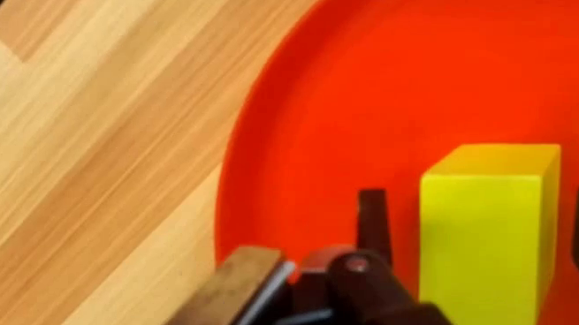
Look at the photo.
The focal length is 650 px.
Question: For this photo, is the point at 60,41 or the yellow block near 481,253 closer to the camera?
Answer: The yellow block near 481,253.

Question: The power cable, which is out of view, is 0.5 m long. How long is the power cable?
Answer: The power cable is 0.5 m long.

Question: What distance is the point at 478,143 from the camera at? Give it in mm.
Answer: 184 mm.

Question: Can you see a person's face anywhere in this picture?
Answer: No, there is no face in view.

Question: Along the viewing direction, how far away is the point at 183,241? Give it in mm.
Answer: 210 mm.

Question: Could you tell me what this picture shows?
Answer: A yellow block sits on a round red plate on a wood-grain surface, with dark gripper parts at the bottom edge.

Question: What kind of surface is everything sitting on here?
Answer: A light wood-grain surface.

